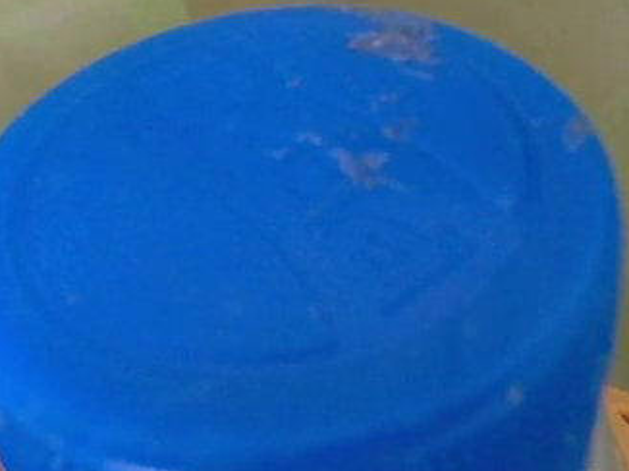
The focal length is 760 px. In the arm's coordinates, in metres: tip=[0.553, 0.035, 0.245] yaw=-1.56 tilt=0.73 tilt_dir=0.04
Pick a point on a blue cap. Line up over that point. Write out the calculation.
Blue cap: pixel (280, 277)
Where the gripper would land: (338, 420)
Error right in the picture ≈ -0.003 m
Error up in the picture ≈ 0.014 m
Picture right, in the arm's axes = (cos(yaw), sin(yaw)) = (cos(-1.56), sin(-1.56)) = (0.011, -1.000)
Picture up, in the arm's axes = (-sin(yaw), cos(yaw)) = (1.000, 0.011)
Move = error right × picture right + error up × picture up = -0.003 × (0.011, -1.000) + 0.014 × (1.000, 0.011) = (0.014, 0.003) m
Target = tip + move = (0.553, 0.035) + (0.014, 0.003) = (0.567, 0.038) m
Length of the move = √(0.014² + 0.003²) = 0.014 m
Lined up before the move (within 0.02 m)? 0.014 < 0.02, so yes
